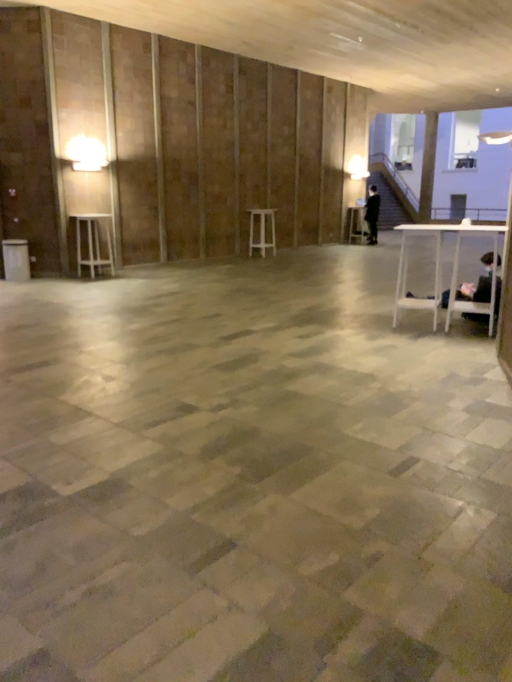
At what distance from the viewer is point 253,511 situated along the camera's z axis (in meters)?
2.90

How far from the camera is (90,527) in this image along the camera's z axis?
9.01 feet

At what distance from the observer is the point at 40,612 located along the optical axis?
2201mm

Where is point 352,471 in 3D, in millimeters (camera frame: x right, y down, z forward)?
(564, 803, 3322)

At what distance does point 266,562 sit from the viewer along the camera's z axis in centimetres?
250

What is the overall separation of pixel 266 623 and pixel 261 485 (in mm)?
1052

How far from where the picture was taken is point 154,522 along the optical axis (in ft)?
9.18

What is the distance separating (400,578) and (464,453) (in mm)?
1372

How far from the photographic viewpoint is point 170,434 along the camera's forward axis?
3828 mm

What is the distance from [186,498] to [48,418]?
5.14 feet

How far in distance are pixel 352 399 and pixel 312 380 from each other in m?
0.52

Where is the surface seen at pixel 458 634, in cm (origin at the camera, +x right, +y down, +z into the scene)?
(75, 110, 209)

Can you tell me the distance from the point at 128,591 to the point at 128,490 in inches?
32.3

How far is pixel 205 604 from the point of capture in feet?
7.36

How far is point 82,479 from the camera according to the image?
3207 mm

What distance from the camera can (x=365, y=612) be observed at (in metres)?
2.19

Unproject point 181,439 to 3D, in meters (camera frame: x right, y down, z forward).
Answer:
(-0.48, 0.70, 3.75)
